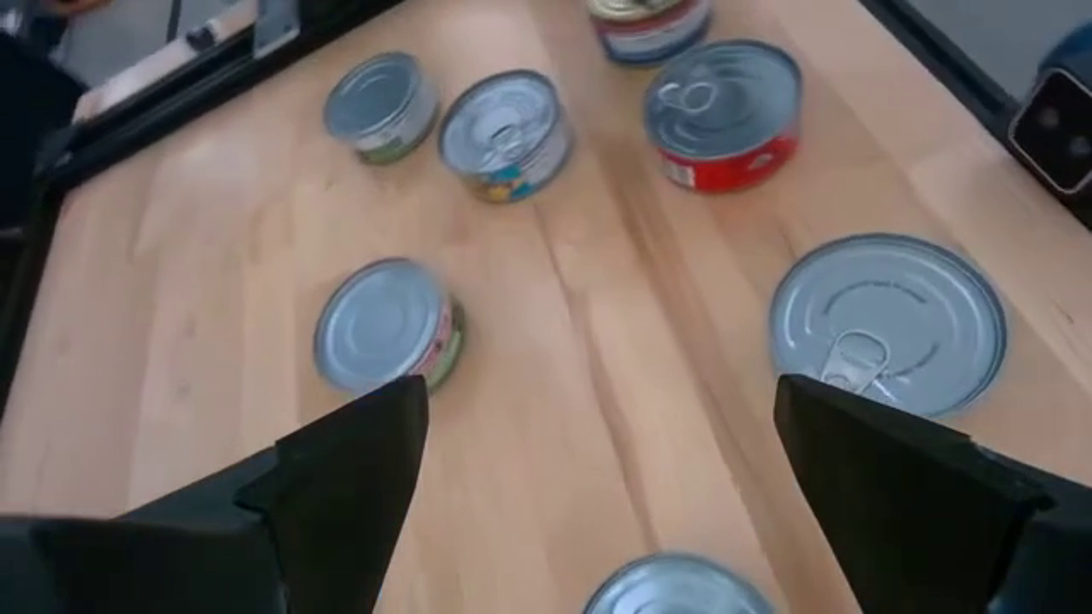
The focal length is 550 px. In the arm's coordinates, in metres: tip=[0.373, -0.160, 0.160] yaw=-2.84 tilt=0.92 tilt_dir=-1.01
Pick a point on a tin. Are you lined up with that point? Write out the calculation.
Tin: at (673, 585)
Where the gripper would land, going straight down: (692, 531)
Error right in the image ≈ -0.007 m
Error up in the image ≈ -0.023 m
Image right, in the arm's axes = (cos(yaw), sin(yaw)) = (cos(-2.84), sin(-2.84)) = (-0.955, -0.297)
Image up, in the arm's axes = (-sin(yaw), cos(yaw)) = (0.297, -0.955)
Move = error right × image right + error up × image up = -0.007 × (-0.955, -0.297) + (-0.023) × (0.297, -0.955) = (0.000, 0.024) m
New position = tip + move = (0.373, -0.160) + (0.000, 0.024) = (0.373, -0.136) m
Distance to move = √(0.000² + 0.024²) = 0.024 m
Lined up (within 0.02 m)? 0.024 ≥ 0.02, so no
